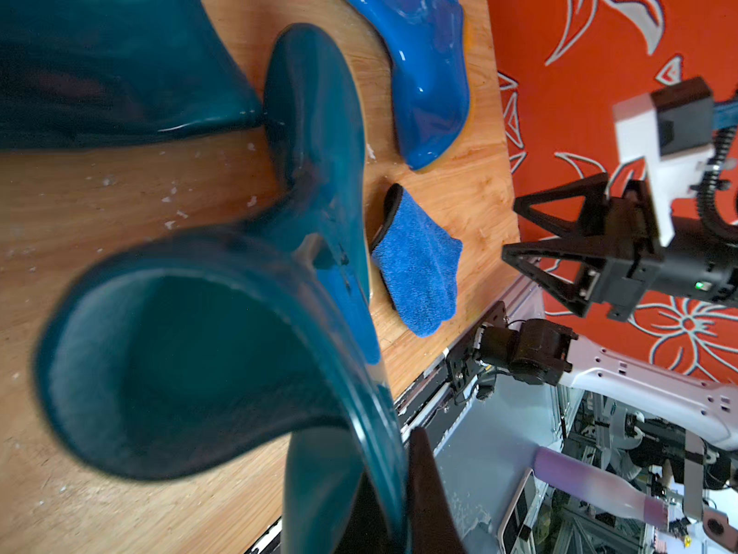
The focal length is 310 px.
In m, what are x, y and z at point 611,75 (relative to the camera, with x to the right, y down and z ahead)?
(0.436, -0.338, 0.507)

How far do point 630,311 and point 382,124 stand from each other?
31.7 cm

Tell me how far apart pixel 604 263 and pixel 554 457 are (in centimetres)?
70.8

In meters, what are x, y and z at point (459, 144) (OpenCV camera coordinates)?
(0.149, -0.203, 0.490)

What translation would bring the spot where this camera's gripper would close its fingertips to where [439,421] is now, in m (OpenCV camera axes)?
(0.101, 0.158, 0.377)

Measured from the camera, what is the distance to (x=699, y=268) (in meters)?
0.205

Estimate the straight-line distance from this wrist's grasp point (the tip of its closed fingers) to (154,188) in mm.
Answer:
244

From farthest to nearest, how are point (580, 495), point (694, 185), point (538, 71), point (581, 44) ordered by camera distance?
point (580, 495) → point (538, 71) → point (581, 44) → point (694, 185)

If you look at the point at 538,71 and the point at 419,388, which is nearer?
the point at 419,388

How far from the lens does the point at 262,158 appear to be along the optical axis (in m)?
0.290

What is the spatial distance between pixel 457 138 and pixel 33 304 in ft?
1.222

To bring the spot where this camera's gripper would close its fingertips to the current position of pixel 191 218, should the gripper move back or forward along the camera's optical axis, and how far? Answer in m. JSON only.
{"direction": "forward", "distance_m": 0.161}

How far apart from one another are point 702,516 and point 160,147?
103.9 centimetres

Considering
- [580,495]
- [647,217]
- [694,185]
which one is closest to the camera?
[694,185]

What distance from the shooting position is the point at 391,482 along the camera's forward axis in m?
0.068

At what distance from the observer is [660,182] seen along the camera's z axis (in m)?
0.190

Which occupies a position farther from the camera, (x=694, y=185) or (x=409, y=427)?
(x=409, y=427)

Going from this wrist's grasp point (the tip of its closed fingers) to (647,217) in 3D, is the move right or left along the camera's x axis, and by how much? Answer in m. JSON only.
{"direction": "right", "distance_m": 0.203}

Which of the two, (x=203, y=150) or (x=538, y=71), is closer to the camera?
(x=203, y=150)

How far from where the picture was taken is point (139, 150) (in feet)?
0.768

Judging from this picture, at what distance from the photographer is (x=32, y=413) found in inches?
8.24

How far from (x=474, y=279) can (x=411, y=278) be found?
0.671 ft

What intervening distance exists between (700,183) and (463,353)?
37.2cm

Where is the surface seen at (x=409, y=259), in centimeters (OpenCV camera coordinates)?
(5.1, -2.0, 36.9)

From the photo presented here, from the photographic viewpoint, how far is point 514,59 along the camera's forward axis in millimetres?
608

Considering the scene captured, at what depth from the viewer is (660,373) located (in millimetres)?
373

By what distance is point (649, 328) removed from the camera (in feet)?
1.981
